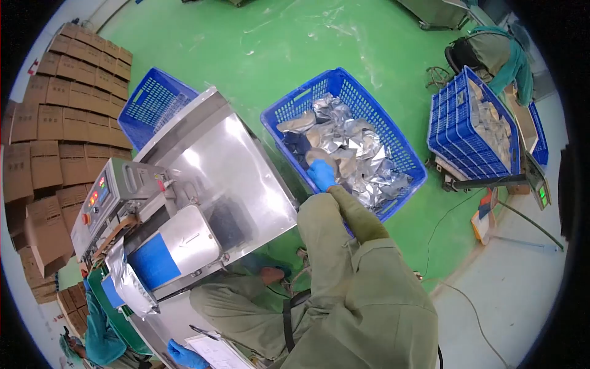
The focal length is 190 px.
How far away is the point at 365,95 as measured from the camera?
643mm

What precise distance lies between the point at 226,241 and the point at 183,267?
0.166m

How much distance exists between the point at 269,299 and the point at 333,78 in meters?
1.186

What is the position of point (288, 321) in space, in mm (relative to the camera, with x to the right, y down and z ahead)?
(12, 411, 504)

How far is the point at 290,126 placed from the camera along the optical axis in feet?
2.812

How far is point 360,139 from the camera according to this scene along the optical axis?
2.493 feet

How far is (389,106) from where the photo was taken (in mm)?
987

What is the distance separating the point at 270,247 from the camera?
1.021 metres

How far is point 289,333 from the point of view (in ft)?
1.507

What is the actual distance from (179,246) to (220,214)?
180mm

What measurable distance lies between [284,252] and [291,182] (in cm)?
39.0

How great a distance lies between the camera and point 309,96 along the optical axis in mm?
748

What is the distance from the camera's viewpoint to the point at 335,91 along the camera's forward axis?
0.786 meters

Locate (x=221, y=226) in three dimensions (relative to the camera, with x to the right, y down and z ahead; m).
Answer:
(-0.200, 0.106, 0.572)

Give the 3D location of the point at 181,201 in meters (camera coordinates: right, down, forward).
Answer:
(-0.356, 0.031, 0.589)

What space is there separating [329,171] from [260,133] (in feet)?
1.782

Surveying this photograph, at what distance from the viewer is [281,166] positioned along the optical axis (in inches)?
40.70
